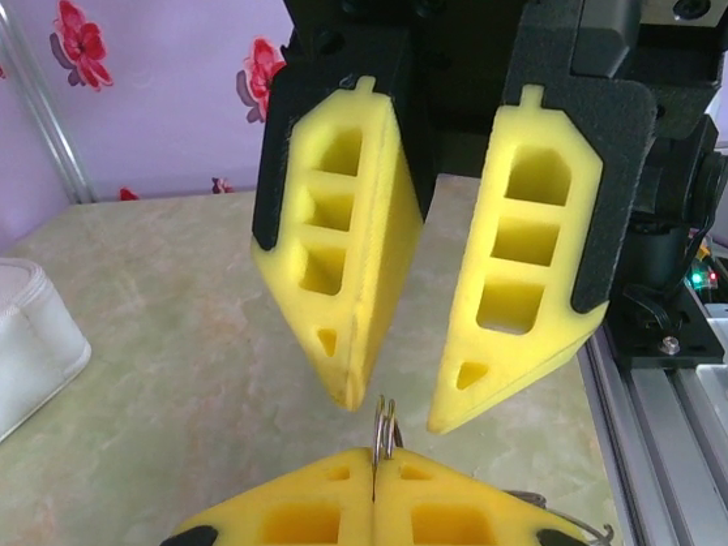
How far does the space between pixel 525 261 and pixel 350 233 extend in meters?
0.035

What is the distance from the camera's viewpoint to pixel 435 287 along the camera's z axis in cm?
47.7

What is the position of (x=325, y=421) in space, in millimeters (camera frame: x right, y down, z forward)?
(-27, 105, 359)

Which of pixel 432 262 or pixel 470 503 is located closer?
pixel 470 503

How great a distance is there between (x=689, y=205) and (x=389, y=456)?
1.131 ft

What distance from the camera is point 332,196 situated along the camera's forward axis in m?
0.105

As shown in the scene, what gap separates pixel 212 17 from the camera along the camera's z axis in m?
0.682

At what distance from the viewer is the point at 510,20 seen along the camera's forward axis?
101mm

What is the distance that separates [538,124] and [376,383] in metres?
0.311

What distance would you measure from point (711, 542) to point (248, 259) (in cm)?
46.8

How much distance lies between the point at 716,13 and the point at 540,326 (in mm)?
69

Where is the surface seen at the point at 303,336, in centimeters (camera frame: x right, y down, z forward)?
(-1.2, 1.3, 10.6)

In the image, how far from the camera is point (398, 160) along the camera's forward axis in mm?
112

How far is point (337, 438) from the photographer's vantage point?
343 mm

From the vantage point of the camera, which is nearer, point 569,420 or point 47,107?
point 569,420

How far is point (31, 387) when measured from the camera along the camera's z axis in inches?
15.84

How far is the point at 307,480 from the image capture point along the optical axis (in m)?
0.076

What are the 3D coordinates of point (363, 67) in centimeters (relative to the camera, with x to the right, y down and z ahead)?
(0.0, -4.1, 10.3)

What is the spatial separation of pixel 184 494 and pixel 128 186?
65.6 cm

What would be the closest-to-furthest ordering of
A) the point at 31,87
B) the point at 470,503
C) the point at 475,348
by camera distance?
1. the point at 470,503
2. the point at 475,348
3. the point at 31,87

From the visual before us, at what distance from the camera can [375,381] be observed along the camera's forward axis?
385mm

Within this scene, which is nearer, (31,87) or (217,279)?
(217,279)

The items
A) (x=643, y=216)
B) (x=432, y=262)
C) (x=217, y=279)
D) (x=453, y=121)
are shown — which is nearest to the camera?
(x=453, y=121)
